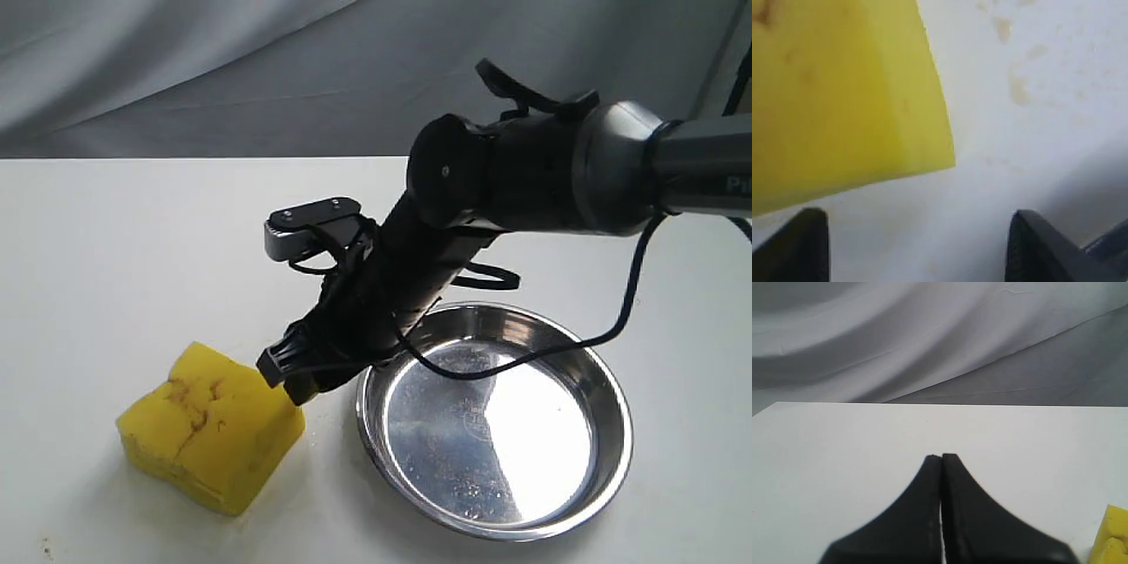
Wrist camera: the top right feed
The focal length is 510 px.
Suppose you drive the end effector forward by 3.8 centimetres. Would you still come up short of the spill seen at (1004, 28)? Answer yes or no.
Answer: Yes
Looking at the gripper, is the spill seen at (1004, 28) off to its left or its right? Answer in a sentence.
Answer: To grasp the spill seen at (1004, 28), the jaws have to slide right.
